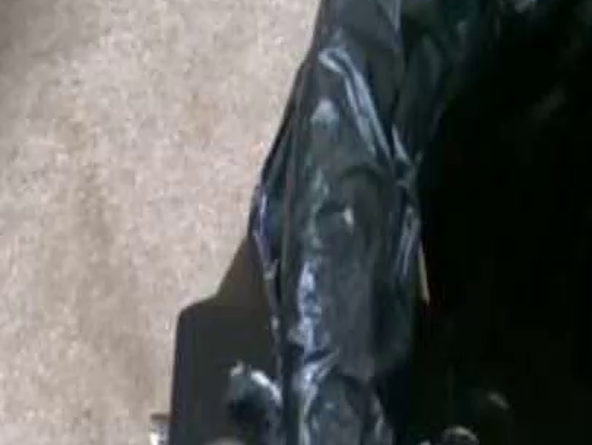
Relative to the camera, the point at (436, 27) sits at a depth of 13.1 centimeters.
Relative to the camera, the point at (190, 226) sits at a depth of 48.3 centimeters.
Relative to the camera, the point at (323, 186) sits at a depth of 11.6 centimeters.
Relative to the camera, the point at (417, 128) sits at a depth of 12.6 centimeters.
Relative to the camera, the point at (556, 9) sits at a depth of 20.7 centimeters.
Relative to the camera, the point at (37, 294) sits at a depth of 46.3 centimeters.
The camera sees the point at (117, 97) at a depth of 54.3 centimeters.
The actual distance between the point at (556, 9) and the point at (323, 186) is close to 11.8 centimeters.
